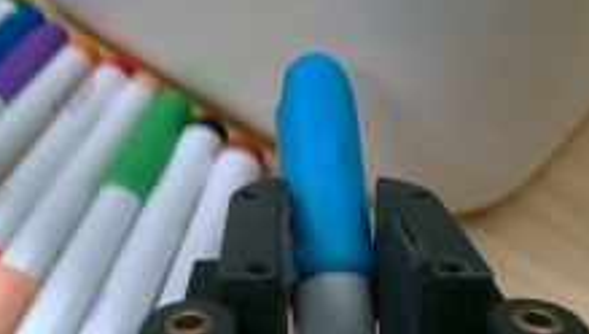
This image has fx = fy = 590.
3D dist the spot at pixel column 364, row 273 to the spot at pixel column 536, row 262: 9.1 cm.
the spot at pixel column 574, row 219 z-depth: 17.4 cm.
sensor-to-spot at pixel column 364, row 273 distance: 9.5 cm.
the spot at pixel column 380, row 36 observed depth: 12.8 cm.
